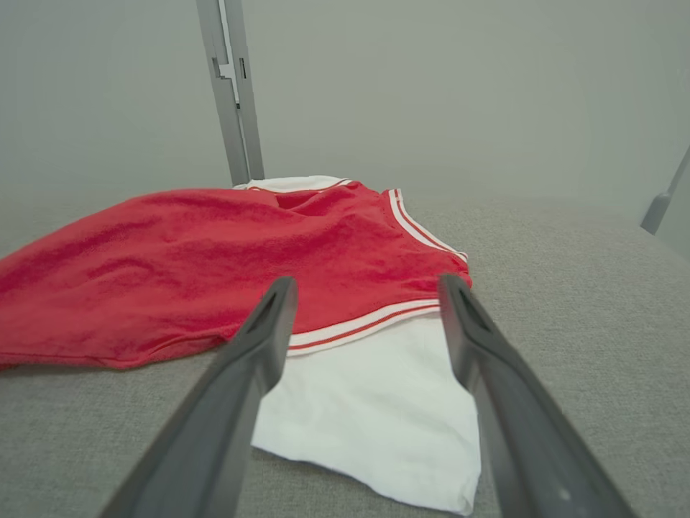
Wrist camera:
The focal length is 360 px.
How big is the depth gap between point (80, 183) and point (616, 294)? Give it in millimetres.
The difference in camera distance, point (80, 183) minus point (616, 294), is 520 millimetres.

Quick one: depth of point (274, 250)? Give it in millimetres.
Point (274, 250) lies at roughly 277 millimetres from the camera.

I want to know how far point (637, 19) is from the camera. Give it in millimetres.
The distance from the camera to point (637, 19) is 632 millimetres.

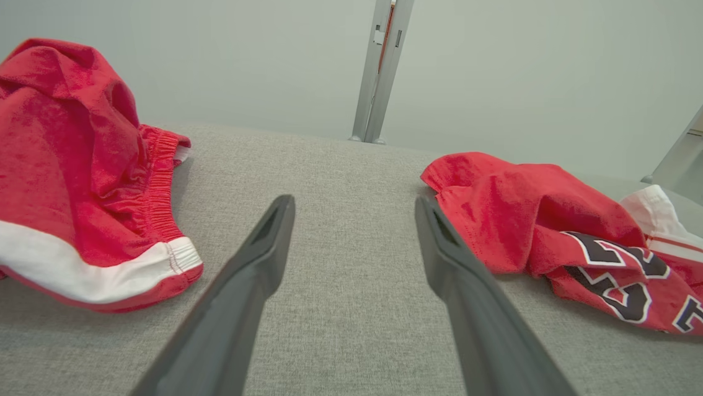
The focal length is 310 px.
How big is the depth gap between point (332, 174) and point (48, 264)? Give it in millimetres.
The difference in camera distance, point (332, 174) minus point (48, 264), is 210 millimetres.

Quick one: depth of point (335, 362)? Give it in millimetres.
Point (335, 362) lies at roughly 181 millimetres from the camera.

I want to know how far point (23, 26) is from the camera. Give it in millimetres.
The distance from the camera to point (23, 26) is 554 millimetres.

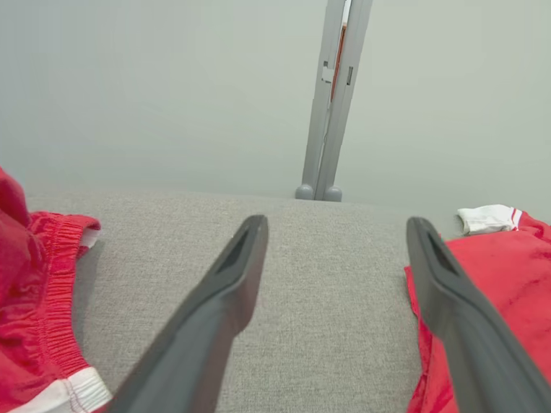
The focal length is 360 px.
How big is the depth gap between point (291, 274) and point (71, 336)? Give it in millimetres.
The difference in camera distance, point (291, 274) minus point (71, 336), is 97 millimetres.

Quick one: depth of point (132, 18)? Give it in millimetres.
Point (132, 18) lies at roughly 626 millimetres from the camera.

I want to know how far point (220, 185) is from the camera. Give it in millimetres.
The distance from the camera to point (220, 185) is 781 millimetres.

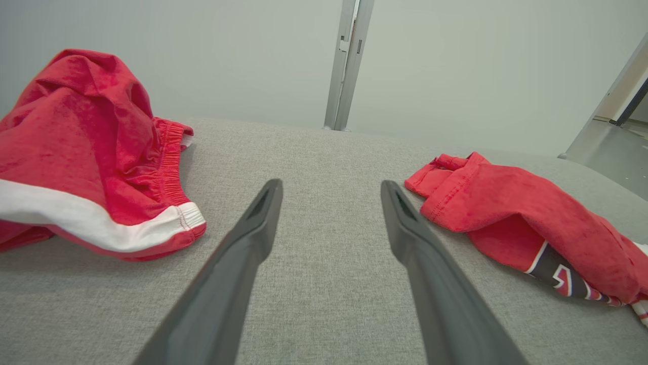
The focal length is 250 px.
How big is the depth gap between point (549, 39) and point (228, 27)? Give it in millimetres.
The difference in camera distance, point (549, 39) minus point (228, 27), is 112 millimetres.

Quick one: depth of point (580, 175)? Give it in millimetres.
Point (580, 175) lies at roughly 488 millimetres from the camera.

I want to know how far point (409, 250) is from the camera. Give it in millimetres.
The distance from the camera to point (409, 250) is 75 millimetres.

